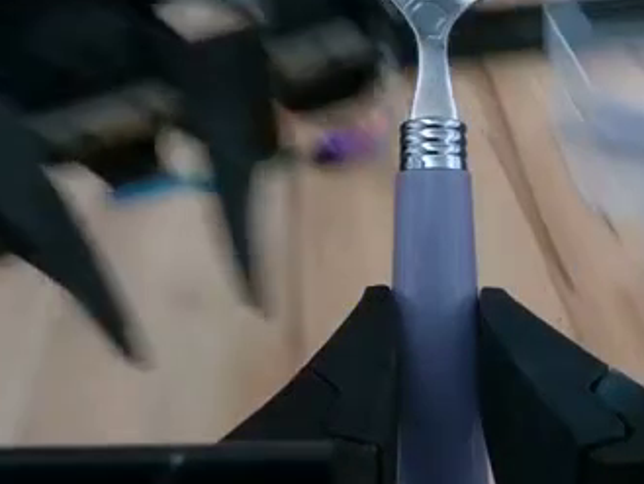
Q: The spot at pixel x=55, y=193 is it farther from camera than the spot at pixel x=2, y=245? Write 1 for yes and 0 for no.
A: 0
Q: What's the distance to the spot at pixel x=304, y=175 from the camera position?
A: Approximately 43.3 centimeters
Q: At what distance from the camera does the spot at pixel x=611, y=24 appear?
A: Approximately 51.5 centimeters
